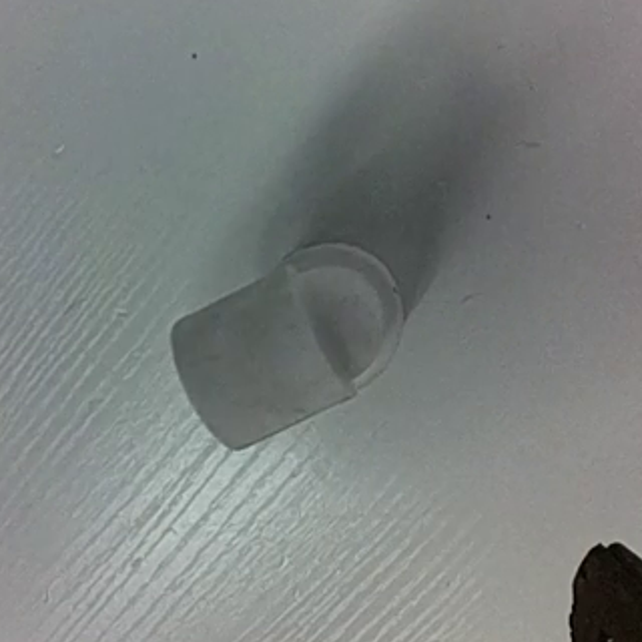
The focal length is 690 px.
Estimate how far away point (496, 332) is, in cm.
19.2
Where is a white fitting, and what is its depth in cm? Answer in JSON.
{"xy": [287, 348], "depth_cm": 14.3}
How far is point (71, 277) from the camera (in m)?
0.208
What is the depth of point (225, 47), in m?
0.200
